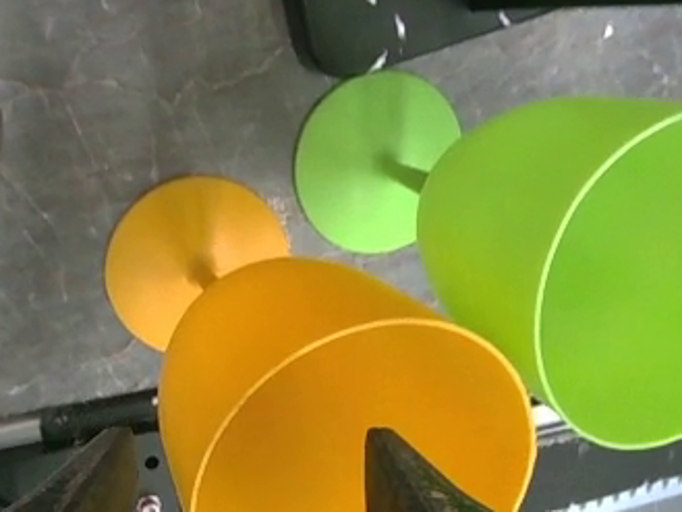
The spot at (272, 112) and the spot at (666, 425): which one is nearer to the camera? the spot at (666, 425)
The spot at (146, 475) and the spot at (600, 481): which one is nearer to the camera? the spot at (146, 475)
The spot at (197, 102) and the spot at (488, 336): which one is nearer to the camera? the spot at (488, 336)
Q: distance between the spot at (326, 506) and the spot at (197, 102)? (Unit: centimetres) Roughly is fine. 16 cm
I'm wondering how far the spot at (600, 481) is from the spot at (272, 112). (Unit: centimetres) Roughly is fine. 27 cm
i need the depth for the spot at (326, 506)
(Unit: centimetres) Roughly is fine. 22 cm
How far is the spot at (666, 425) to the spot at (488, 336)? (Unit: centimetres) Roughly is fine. 5 cm
